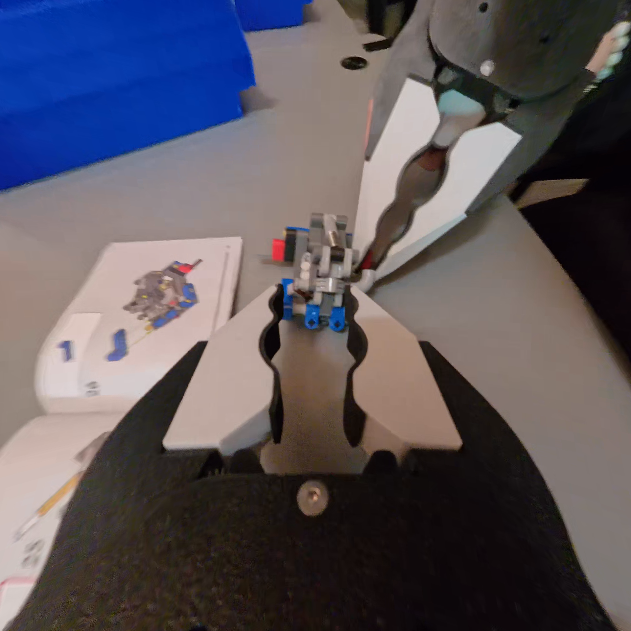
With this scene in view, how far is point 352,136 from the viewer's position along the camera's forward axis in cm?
27.5

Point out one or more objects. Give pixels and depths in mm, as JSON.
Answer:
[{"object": "grey table", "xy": [461, 324], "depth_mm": 183}, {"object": "open instruction booklet", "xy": [143, 307], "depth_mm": 177}]

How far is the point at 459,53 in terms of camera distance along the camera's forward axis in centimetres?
12.3

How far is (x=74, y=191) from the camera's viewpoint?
0.24 m

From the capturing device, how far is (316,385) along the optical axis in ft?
0.54

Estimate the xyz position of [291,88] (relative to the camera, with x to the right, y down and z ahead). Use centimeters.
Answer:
(-2.9, -27.2, 31.7)

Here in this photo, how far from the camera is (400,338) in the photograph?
97mm

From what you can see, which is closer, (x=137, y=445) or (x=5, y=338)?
(x=137, y=445)

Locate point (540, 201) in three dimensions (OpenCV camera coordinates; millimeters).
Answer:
(196, -99, 230)

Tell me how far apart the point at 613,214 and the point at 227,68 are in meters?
0.33

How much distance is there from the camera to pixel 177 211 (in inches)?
9.09

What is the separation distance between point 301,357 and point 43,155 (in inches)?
11.53

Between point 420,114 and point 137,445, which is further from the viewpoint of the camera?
point 420,114

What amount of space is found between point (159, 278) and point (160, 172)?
0.425ft

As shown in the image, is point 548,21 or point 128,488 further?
point 548,21

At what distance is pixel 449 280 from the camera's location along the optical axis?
199 mm

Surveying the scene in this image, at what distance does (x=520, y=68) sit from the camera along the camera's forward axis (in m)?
0.12
